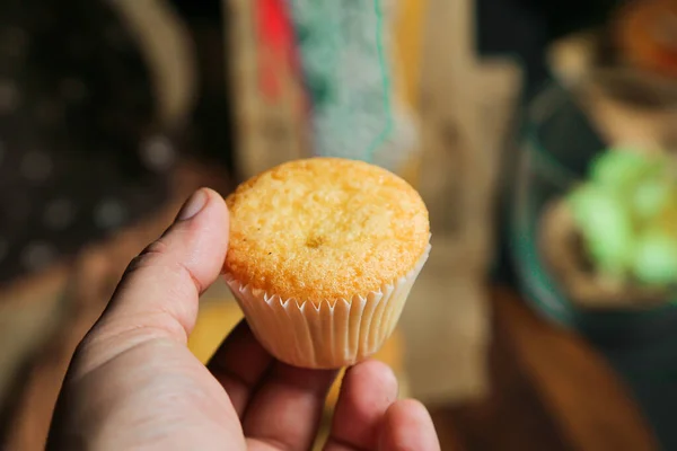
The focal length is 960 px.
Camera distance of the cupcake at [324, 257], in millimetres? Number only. 276
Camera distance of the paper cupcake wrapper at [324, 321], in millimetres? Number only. 283
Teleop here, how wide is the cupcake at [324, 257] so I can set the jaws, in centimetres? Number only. 6.2
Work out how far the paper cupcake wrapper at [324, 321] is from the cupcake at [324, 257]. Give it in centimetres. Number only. 2.0
